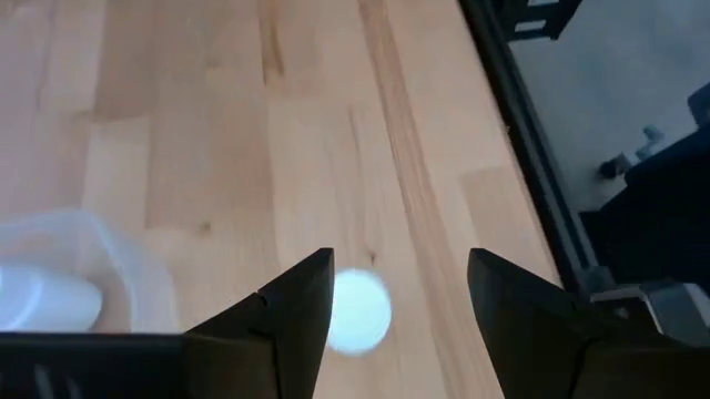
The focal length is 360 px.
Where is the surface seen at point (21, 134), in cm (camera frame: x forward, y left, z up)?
(28.3, 26.8, 5.5)

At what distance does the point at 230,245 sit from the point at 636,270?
27.8 cm

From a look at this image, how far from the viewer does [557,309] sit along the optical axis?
0.066 m

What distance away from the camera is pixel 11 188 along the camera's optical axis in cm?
26.6

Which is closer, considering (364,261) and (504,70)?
(364,261)

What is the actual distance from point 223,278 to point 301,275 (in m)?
0.181

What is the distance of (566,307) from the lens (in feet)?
0.219

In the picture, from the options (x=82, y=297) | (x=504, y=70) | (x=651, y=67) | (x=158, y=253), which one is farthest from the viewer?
(x=651, y=67)

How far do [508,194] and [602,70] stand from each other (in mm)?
1113

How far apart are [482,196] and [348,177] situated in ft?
0.329

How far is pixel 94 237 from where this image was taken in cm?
25.3

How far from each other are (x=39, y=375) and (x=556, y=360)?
7.3 centimetres

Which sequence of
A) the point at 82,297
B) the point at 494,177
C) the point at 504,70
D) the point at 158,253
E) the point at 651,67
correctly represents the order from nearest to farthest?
1. the point at 82,297
2. the point at 158,253
3. the point at 494,177
4. the point at 504,70
5. the point at 651,67

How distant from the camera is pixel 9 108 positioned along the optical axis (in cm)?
29.2

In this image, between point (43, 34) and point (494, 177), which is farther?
point (43, 34)

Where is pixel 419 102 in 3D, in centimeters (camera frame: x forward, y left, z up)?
(29.7, -5.1, 8.3)

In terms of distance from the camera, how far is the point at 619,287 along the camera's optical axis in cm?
21.7

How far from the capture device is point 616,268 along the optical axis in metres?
0.242

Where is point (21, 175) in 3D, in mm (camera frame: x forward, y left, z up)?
(270, 256, 21)

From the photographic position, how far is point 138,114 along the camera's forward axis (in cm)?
29.1

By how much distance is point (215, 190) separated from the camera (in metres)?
0.268

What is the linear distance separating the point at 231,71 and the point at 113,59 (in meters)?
0.106

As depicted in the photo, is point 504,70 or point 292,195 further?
point 504,70
